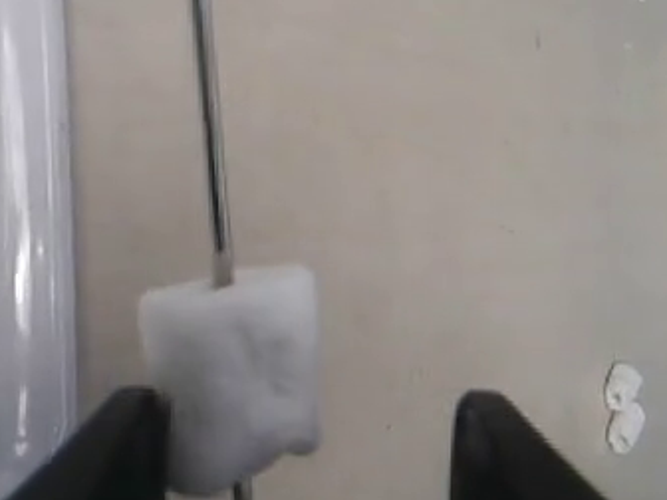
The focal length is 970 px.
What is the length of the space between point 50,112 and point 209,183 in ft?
0.22

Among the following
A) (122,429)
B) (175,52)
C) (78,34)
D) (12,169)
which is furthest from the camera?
(175,52)

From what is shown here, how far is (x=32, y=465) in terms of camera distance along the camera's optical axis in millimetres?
239

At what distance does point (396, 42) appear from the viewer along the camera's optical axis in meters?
0.39

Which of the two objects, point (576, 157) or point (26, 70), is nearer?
point (26, 70)

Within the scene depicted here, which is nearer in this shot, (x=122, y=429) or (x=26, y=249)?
(x=122, y=429)

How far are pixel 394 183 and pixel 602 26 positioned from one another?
0.26m

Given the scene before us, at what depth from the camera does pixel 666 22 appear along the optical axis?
0.67m

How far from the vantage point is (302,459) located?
1.100 ft

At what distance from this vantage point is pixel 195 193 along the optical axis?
0.968ft

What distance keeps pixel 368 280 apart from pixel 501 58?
0.521ft

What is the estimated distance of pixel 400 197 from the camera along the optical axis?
0.39 m

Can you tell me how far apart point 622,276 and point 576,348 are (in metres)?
0.08

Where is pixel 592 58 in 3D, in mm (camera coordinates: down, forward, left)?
(-110, 563, -149)

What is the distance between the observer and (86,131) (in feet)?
0.86

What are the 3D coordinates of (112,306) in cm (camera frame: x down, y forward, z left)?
(1.6, 26.8, 6.1)

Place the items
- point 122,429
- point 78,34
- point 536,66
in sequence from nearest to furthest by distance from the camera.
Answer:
point 122,429
point 78,34
point 536,66

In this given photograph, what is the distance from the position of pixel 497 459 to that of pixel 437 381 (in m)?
0.32

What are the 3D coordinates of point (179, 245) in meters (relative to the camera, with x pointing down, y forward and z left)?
(-0.001, 0.289, 0.046)

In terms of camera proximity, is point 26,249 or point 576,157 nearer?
point 26,249

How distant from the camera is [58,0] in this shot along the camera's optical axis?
246mm

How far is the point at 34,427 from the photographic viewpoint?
0.24m

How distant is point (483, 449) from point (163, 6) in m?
0.22
